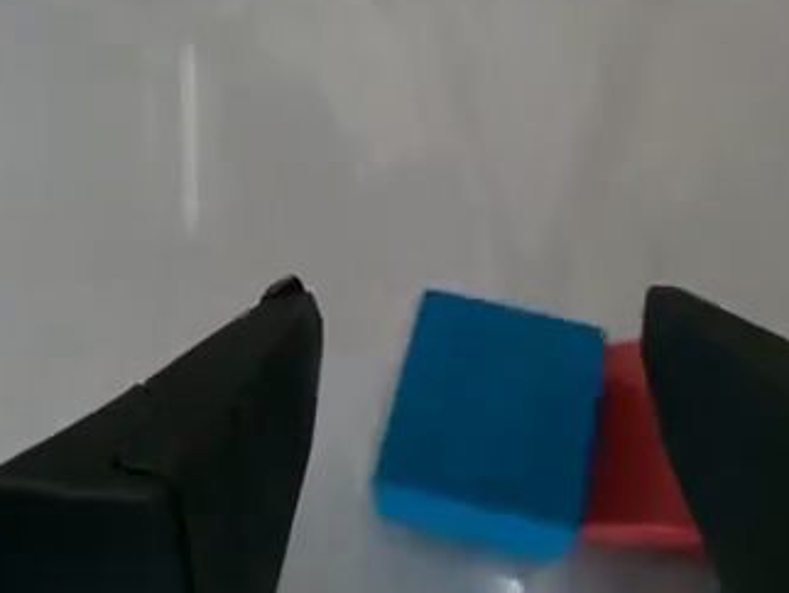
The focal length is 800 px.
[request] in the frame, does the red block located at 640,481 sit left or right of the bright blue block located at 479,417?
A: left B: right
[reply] B
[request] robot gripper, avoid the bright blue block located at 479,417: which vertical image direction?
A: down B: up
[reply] B
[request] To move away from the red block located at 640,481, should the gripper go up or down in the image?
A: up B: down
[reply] A
